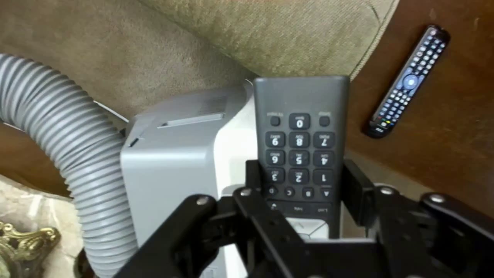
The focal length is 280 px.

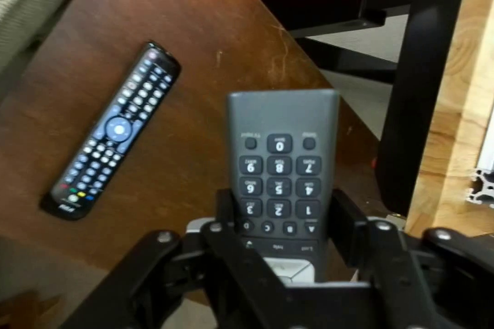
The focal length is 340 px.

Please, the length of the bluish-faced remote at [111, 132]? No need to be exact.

Probably 21 cm.

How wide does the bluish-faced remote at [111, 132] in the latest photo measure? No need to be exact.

Just about 4 cm.

